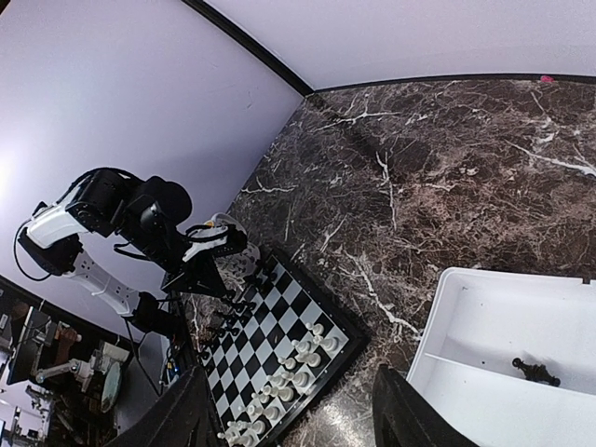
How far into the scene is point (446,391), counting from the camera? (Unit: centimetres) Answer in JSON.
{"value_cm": 24.4}
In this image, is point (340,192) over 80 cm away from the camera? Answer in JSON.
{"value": false}
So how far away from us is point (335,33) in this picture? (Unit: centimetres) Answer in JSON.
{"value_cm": 59.2}
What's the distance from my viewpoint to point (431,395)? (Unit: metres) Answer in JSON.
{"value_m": 0.253}
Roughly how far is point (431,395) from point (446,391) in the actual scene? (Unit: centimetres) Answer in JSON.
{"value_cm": 1.6}
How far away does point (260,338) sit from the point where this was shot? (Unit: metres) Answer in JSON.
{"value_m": 0.474}
